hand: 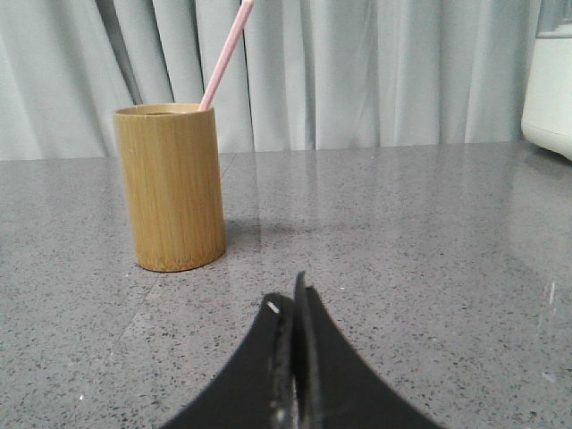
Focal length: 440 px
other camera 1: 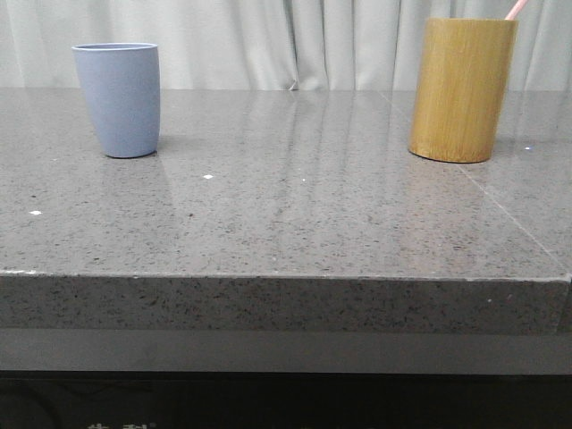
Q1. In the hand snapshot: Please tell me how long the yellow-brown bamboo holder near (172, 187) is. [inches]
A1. 5.9 inches, roughly.

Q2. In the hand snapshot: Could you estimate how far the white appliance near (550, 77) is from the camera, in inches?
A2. It's roughly 22.9 inches from the lens.

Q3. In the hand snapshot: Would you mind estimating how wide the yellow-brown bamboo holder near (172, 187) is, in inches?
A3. About 3.1 inches.

